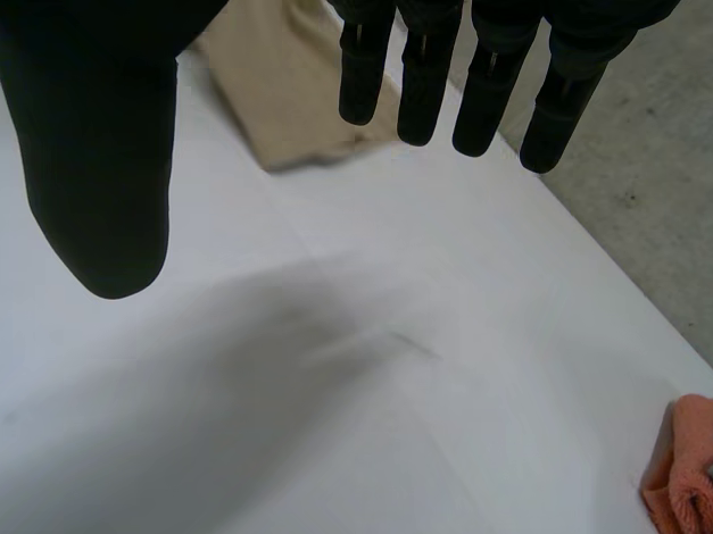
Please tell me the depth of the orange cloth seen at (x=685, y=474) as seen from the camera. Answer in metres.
0.334 metres

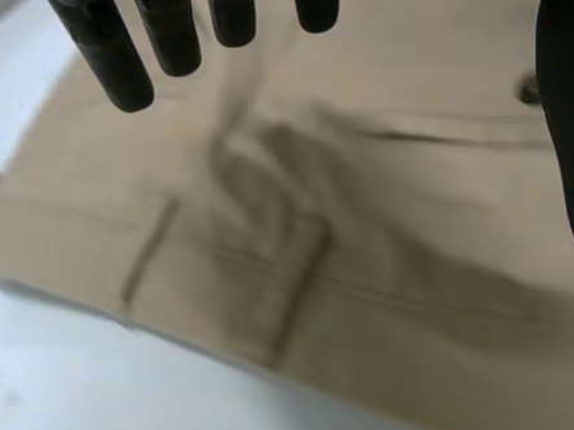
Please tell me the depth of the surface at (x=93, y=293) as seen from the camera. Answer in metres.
0.267 metres

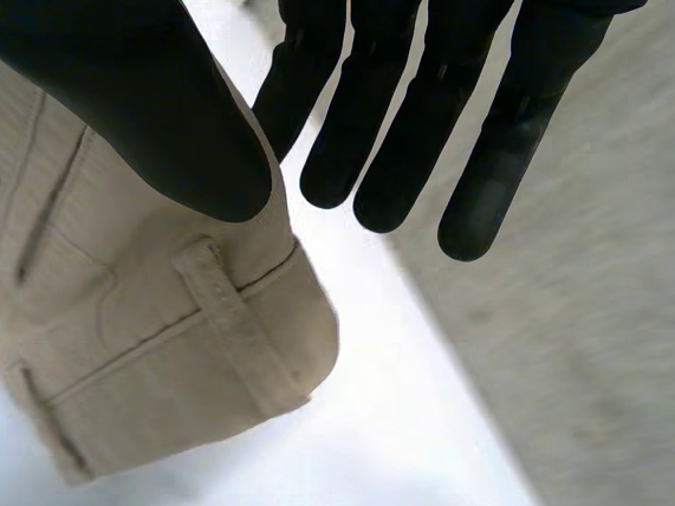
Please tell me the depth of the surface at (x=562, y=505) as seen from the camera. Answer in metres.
0.659 metres

